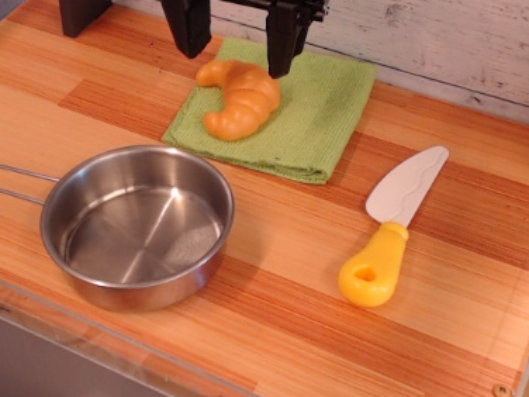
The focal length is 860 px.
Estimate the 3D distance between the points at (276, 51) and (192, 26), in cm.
5.6
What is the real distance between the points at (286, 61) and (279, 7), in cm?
3.4
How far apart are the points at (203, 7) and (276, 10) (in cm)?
6.5
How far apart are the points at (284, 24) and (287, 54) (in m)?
0.019
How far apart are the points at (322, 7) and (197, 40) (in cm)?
8.5
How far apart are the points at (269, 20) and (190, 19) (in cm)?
5.6
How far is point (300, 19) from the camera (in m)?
0.443
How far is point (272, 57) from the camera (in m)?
0.458
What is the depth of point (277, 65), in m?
0.460
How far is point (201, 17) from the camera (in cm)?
48.7
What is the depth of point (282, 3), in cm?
43.1
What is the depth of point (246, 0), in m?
0.452
